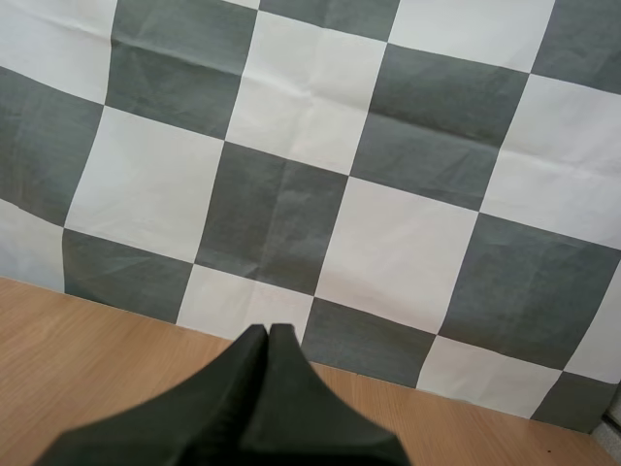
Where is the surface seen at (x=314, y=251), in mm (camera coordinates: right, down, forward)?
(2, 18, 461)

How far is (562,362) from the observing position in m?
0.45

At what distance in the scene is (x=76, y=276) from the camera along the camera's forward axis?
0.46 metres

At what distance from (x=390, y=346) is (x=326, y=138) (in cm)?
26.5

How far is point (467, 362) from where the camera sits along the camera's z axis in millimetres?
461

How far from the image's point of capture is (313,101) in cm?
44.2

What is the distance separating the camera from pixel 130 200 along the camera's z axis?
1.502ft

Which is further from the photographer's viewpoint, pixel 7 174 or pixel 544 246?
pixel 7 174

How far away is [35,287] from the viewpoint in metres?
0.45

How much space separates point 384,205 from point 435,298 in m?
0.13

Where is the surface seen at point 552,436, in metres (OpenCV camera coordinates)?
(0.295, 0.245, 0.458)

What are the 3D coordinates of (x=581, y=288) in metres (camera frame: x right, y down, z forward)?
(0.308, 0.059, 0.427)

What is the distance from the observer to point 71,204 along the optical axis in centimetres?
45.5

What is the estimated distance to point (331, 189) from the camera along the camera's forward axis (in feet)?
1.48

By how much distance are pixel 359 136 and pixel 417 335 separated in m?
0.25

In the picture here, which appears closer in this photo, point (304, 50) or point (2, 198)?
point (304, 50)

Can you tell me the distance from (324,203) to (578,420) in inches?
16.76

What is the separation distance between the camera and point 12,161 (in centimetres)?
45.5

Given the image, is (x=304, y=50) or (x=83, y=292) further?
(x=83, y=292)

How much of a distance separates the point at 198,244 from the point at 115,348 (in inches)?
5.75
